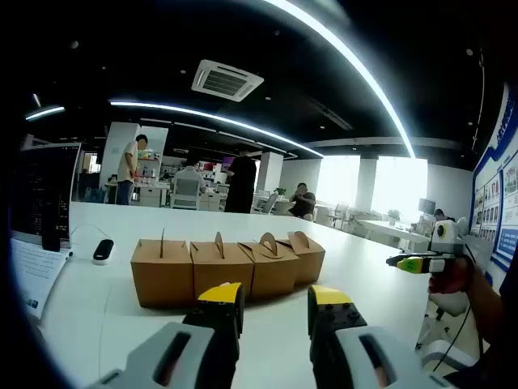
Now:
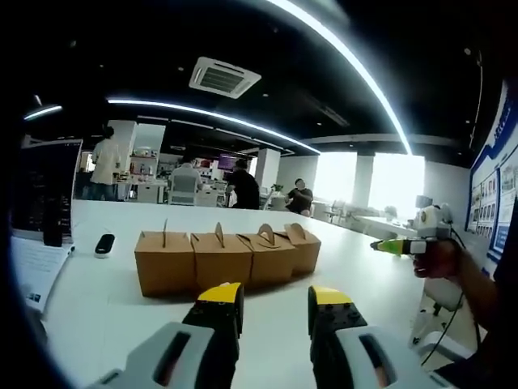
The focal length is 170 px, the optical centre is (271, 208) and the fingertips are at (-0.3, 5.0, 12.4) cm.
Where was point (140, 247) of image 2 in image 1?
[136, 257]
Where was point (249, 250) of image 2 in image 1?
[250, 260]
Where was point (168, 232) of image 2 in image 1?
[166, 240]
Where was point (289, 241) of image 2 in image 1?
[292, 250]
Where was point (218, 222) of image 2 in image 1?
[218, 231]
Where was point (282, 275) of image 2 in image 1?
[284, 286]
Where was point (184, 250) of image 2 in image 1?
[182, 261]
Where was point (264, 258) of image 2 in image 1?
[266, 270]
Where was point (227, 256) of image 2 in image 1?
[226, 267]
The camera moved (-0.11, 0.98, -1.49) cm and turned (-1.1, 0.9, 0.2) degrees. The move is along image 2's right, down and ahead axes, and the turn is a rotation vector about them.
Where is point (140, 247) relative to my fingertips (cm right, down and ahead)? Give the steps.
Match in image 1: (136, 257)
Lens distortion: too large to triangulate
Depth by eye ≈ 19.3 cm
Right of the camera ≈ -19.5 cm
Down from the camera ≈ 5.8 cm
Offset = (right, down, depth) − fingertips = (-19.5, 5.8, 19.3) − (-0.3, 5.0, 12.4) = (-19.2, 0.8, 6.9) cm
Would the fingertips close on that exact spot? no
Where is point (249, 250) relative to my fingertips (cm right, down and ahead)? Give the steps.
Match in image 1: (250, 260)
Lens distortion: small
Without the rotation = (250, 260) rotated by (1.1, -0.9, -0.2) degrees = (248, 257)
Parallax in y = 257 − 250 = 7 px, too small to triangulate
Depth by eye ≈ 28.5 cm
Right of the camera ≈ -3.7 cm
Down from the camera ≈ 7.2 cm
Offset = (right, down, depth) − fingertips = (-3.7, 7.2, 28.5) − (-0.3, 5.0, 12.4) = (-3.4, 2.2, 16.1) cm
Would the fingertips close on that exact spot? no
